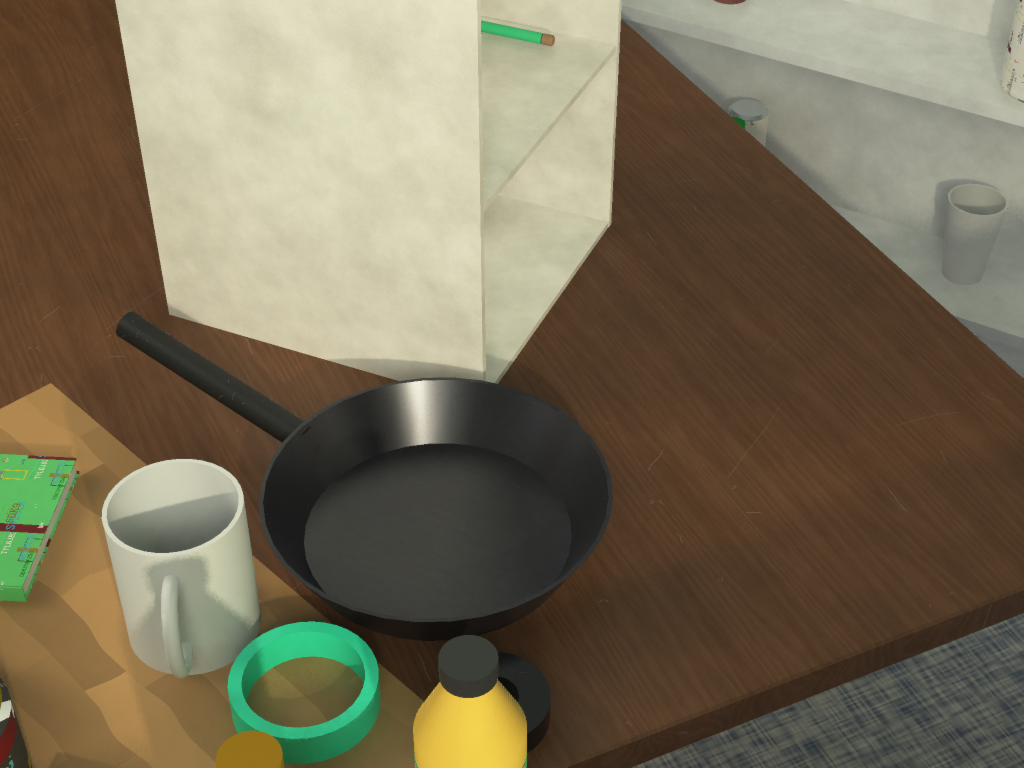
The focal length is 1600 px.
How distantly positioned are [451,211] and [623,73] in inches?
22.03

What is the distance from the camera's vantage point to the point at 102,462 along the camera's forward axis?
117.6 cm

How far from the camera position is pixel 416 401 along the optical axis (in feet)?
3.87

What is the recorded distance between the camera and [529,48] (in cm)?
129.4

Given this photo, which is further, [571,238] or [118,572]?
[571,238]

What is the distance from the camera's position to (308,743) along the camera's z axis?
3.139 feet

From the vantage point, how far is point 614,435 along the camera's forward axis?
3.934 feet

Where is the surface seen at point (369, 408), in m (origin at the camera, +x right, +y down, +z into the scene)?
(-0.104, 0.018, 1.170)

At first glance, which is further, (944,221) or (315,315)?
(944,221)

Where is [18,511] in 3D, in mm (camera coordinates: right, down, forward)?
(-344, 89, 1116)

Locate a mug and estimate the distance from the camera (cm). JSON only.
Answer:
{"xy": [185, 582], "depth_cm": 96.9}

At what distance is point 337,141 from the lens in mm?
1129

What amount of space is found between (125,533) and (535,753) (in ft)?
0.97

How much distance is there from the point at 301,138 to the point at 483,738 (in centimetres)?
50.5

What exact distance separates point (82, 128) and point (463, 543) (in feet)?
2.23

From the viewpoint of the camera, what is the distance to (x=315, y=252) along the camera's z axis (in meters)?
1.20

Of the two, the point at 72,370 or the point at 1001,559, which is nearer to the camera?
the point at 1001,559

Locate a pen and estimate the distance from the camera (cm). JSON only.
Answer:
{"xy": [517, 33], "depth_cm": 129.9}

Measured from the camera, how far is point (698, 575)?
108.9cm
